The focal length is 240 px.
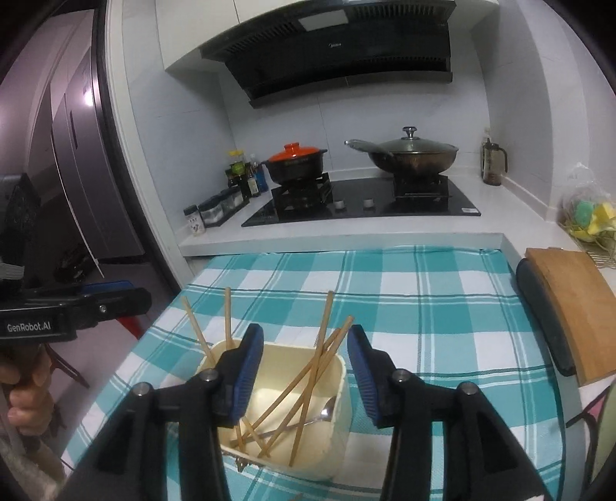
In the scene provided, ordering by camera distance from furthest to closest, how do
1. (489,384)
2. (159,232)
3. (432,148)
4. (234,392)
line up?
(159,232) > (432,148) > (489,384) > (234,392)

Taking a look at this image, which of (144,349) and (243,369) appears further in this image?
(144,349)

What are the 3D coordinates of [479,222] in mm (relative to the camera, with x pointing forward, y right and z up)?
(483, 454, 116)

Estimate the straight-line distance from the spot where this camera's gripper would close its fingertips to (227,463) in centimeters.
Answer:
27.1

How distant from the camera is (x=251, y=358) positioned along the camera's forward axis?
0.328 feet

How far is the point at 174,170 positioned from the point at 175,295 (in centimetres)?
49.4

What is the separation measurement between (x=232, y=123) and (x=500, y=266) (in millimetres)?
1268

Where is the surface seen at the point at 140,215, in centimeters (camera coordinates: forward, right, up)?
(66.7, -57.0, 17.8)

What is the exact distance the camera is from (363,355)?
0.316 feet

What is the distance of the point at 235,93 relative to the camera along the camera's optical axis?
0.922 meters

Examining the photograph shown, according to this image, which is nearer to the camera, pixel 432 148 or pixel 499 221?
pixel 499 221

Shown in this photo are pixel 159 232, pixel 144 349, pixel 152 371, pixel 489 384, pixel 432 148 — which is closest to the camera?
pixel 489 384

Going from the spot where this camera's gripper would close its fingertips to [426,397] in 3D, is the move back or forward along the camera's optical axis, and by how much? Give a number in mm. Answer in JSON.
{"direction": "back", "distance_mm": 63}

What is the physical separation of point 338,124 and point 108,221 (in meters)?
1.150

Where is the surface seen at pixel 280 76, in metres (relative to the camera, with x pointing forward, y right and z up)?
(0.722, -0.096, 0.762)

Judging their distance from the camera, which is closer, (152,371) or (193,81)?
(152,371)

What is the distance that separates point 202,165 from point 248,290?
660mm

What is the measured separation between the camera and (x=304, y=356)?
0.792 feet

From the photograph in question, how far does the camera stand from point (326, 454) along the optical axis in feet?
0.460

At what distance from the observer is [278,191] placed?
84.0 cm

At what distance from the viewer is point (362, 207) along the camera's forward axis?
2.233 ft

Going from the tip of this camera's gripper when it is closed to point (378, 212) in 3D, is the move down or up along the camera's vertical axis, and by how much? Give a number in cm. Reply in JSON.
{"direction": "up", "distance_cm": 18.8}

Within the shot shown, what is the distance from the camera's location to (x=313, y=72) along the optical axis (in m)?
0.702

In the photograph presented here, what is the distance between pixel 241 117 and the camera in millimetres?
995

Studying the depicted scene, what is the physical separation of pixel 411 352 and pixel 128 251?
3.709ft

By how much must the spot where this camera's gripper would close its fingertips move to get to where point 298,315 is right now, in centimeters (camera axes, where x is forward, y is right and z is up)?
(32.1, -1.1, -5.6)

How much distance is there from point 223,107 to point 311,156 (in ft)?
2.133
